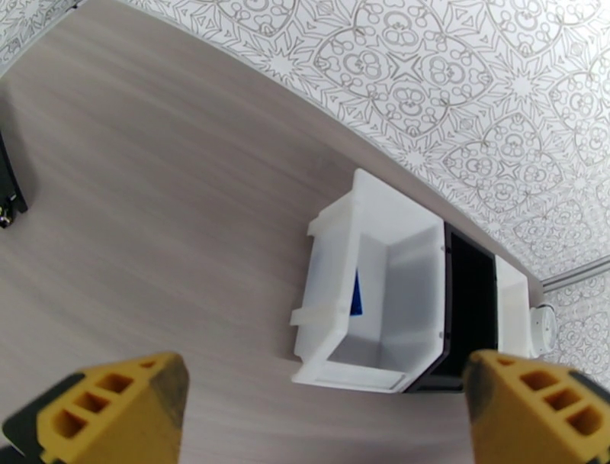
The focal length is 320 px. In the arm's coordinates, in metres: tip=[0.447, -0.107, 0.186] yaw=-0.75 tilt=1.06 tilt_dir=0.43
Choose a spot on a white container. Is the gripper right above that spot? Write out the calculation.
White container: at (376, 233)
Spot straight below the gripper: (198, 363)
Error right in the image ≈ 0.172 m
Error up in the image ≈ 0.148 m
Image right, in the arm's axes = (cos(yaw), sin(yaw)) = (cos(-0.75), sin(-0.75)) = (0.732, -0.682)
Image up, in the arm's axes = (-sin(yaw), cos(yaw)) = (0.682, 0.732)
Move = error right · image right + error up · image up = 0.172 · (0.732, -0.682) + 0.148 · (0.682, 0.732) = (0.227, -0.009) m
Target = tip + move = (0.447, -0.107) + (0.227, -0.009) = (0.674, -0.116) m
Length of the move = √(0.227² + (-0.009)²) = 0.227 m
Lined up (within 0.02 m)? 0.227 ≥ 0.02, so no
